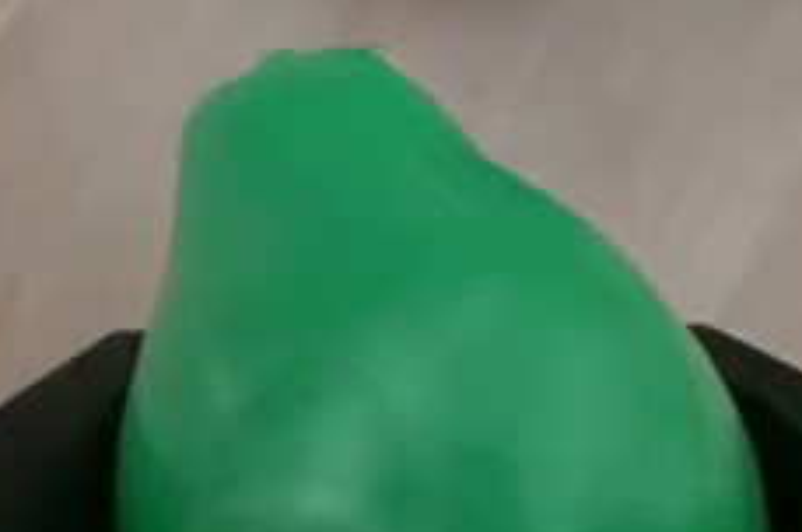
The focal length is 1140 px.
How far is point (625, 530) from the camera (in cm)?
6.9
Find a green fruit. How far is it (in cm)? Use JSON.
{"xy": [439, 484], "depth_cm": 6.8}
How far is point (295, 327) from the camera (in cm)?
7.4
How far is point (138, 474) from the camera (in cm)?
7.7
